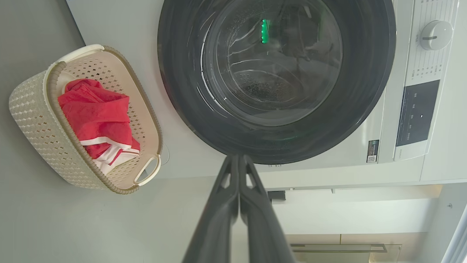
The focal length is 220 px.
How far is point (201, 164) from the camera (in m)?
0.642
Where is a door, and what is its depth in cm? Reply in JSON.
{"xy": [181, 78], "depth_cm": 48.8}
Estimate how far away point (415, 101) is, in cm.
48.8
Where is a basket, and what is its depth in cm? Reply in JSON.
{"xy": [35, 117], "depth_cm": 35.0}
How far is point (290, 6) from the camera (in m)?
0.444
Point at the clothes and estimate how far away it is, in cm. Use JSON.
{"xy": [98, 117], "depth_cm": 41.9}
